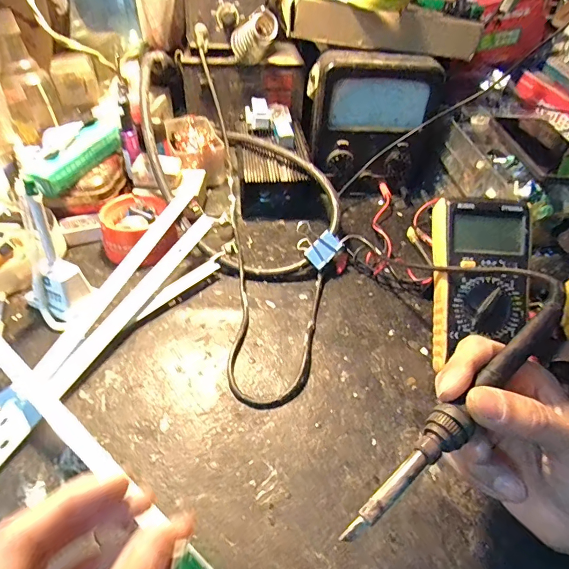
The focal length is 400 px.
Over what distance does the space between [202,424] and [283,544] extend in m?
0.11

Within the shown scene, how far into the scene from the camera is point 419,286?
46.5 cm

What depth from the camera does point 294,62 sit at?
2.062 feet

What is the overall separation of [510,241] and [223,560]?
1.153 feet

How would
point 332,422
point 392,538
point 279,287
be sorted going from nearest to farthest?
point 392,538, point 332,422, point 279,287

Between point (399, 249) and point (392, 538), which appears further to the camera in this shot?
point (399, 249)

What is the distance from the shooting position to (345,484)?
307 millimetres

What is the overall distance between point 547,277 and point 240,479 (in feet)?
0.88

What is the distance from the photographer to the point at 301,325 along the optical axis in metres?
0.42

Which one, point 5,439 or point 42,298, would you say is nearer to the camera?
point 5,439

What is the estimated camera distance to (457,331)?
36.6 centimetres

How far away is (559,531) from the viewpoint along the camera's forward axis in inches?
9.17

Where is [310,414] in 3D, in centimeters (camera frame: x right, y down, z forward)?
(2.2, 11.2, 34.8)

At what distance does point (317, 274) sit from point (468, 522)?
0.889ft

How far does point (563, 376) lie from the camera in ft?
1.24

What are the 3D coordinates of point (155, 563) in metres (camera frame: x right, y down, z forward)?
(-0.059, 0.127, 0.184)

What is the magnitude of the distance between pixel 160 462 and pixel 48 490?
0.257 feet

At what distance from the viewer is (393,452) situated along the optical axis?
0.33 meters

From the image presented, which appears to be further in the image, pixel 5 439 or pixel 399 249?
pixel 399 249

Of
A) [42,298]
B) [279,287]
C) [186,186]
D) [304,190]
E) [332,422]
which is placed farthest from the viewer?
[304,190]

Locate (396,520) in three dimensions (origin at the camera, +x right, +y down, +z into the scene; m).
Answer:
(0.080, 0.170, 0.290)

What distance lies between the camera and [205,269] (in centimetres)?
45.7

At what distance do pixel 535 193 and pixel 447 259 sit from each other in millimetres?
164
